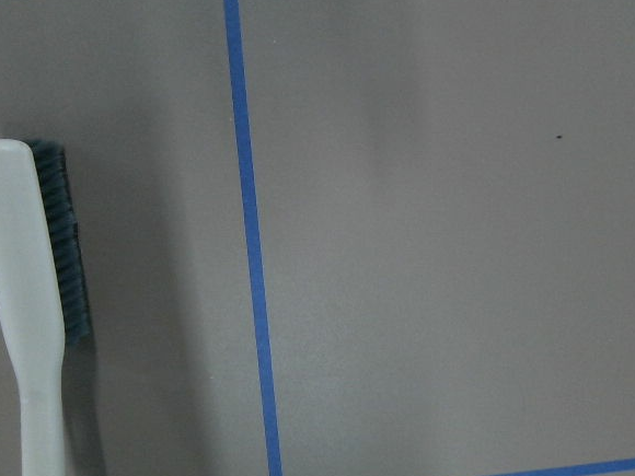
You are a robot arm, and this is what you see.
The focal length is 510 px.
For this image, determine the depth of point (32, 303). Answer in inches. Point (32, 303) appears at a camera distance of 12.3 inches.
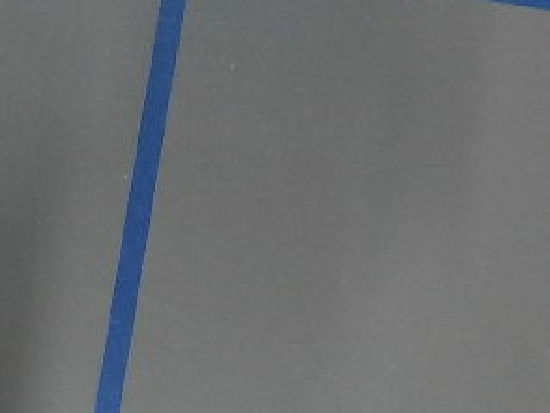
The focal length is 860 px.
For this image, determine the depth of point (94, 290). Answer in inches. Point (94, 290) appears at a camera distance of 13.4 inches.
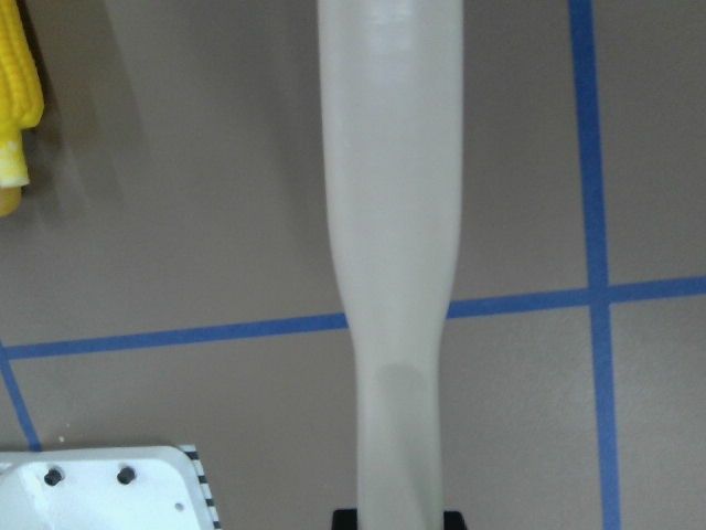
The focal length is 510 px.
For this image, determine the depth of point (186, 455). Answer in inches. Point (186, 455) appears at a camera distance of 13.8 inches.
